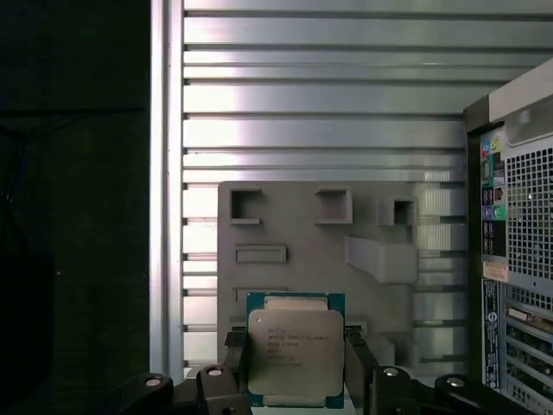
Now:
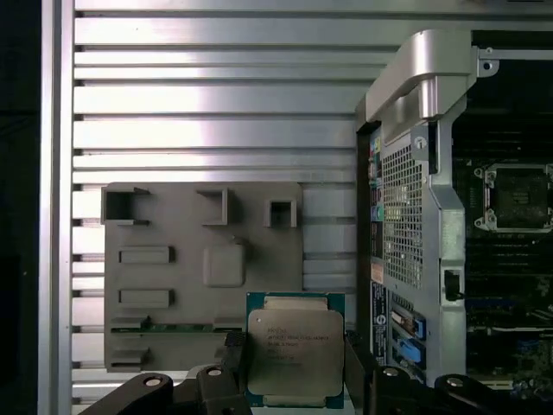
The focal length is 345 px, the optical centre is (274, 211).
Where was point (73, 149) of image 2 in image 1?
[183, 147]
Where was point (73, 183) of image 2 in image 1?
[182, 182]
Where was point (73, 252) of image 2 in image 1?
[183, 251]
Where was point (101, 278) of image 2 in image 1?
[213, 277]
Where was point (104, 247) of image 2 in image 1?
[217, 246]
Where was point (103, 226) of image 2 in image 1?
[214, 226]
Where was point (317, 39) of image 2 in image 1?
[423, 40]
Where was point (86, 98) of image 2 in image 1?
[196, 97]
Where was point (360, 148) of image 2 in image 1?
[470, 148]
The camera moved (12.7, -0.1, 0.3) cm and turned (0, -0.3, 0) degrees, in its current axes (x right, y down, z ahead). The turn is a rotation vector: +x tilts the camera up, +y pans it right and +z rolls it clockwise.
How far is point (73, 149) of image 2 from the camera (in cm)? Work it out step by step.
Match in image 1: (183, 147)
Lens distortion: small
Without the rotation = (183, 147) rotated by (0, 0.3, 0) degrees = (185, 147)
Shift in x = 185 − 73 = 112 px
Pixels from centre = 185 − 274 = -89 px
Depth = (focal length × move right − pixels from centre × move ahead) ÷ shift = (345 × 12.7 − (-89) × 0.3) ÷ 112 = (4381.5 − (-26.7)) ÷ 112 = 4408.2 ÷ 112 = 39.4 cm
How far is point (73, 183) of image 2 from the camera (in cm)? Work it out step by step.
Match in image 1: (182, 182)
Lens distortion: small
Without the rotation = (182, 182) rotated by (0, 0.3, 0) degrees = (184, 182)
Shift in x = 184 − 73 = 111 px
Pixels from centre = 184 − 274 = -90 px
Depth = (focal length × move right − pixels from centre × move ahead) ÷ shift = (345 × 12.7 − (-90) × 0.3) ÷ 111 = (4381.5 − (-27)) ÷ 111 = 4408.5 ÷ 111 = 39.7 cm
